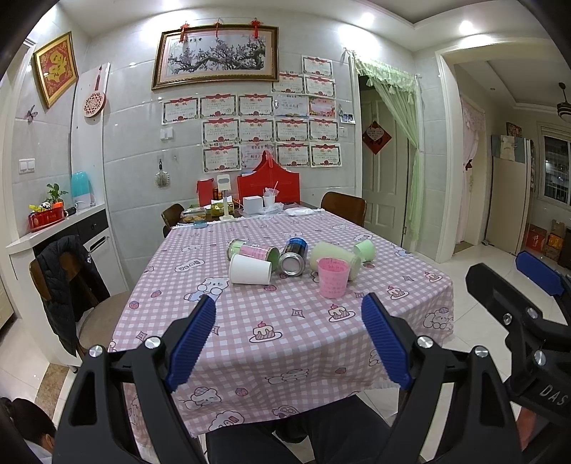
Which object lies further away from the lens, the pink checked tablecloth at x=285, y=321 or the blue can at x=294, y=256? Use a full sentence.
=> Comparing the pink checked tablecloth at x=285, y=321 with the blue can at x=294, y=256, the object at greater depth is the blue can.
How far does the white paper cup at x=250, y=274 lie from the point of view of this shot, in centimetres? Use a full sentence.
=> The camera is separated from the white paper cup at x=250, y=274 by 47.5 cm.
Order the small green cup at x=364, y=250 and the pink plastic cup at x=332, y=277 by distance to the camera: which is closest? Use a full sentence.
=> In the depth comparison of the small green cup at x=364, y=250 and the pink plastic cup at x=332, y=277, the closer one is the pink plastic cup.
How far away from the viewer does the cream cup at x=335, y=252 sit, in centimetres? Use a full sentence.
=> Measured from the camera, the cream cup at x=335, y=252 is 49.3 cm away.
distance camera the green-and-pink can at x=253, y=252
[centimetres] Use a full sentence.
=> The green-and-pink can at x=253, y=252 appears at a camera distance of 54.3 cm.
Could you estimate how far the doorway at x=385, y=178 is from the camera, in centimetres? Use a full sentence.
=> The distance between the lens and the doorway at x=385, y=178 is 241.5 cm.
